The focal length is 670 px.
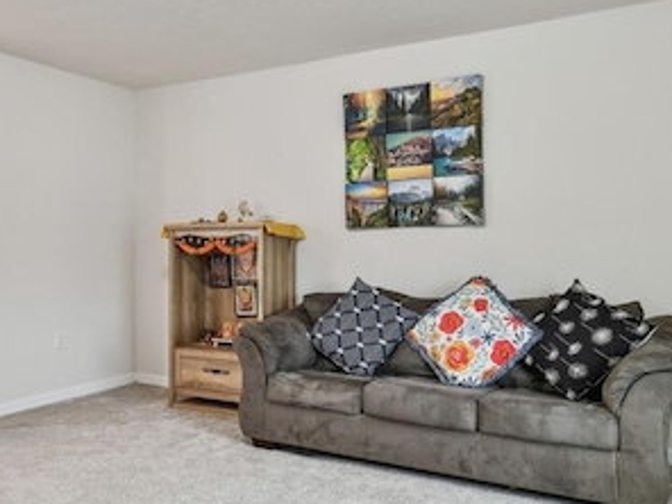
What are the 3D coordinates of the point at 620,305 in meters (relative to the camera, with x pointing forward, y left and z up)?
(3.68, -1.47, -0.27)

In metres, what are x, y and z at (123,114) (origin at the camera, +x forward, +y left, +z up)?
(5.38, 1.77, 1.14)

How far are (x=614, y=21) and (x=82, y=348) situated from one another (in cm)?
415

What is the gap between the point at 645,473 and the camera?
287 cm

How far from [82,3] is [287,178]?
1.88 meters

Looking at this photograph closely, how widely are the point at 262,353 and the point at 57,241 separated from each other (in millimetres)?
2029

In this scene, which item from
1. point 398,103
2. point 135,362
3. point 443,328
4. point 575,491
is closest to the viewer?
point 575,491

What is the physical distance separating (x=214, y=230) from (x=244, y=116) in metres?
0.95

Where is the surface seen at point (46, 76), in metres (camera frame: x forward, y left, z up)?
(4.69, 2.13, 1.29)

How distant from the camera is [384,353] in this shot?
383cm

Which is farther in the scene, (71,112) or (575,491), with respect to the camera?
(71,112)

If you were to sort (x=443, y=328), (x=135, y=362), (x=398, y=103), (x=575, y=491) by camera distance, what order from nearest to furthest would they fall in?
(x=575, y=491) < (x=443, y=328) < (x=398, y=103) < (x=135, y=362)

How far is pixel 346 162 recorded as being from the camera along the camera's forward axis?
4.57 metres

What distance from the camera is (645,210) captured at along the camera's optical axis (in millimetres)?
3765

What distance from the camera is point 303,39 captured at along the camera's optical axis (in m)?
4.21

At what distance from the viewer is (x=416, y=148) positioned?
432 centimetres

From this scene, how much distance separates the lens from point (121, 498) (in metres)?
2.92

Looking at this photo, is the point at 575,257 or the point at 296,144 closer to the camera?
the point at 575,257

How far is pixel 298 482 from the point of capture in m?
3.24

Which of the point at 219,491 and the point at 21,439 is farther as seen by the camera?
the point at 21,439

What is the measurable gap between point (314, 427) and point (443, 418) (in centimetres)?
72

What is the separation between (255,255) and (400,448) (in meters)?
1.88

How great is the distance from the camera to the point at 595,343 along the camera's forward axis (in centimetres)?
332
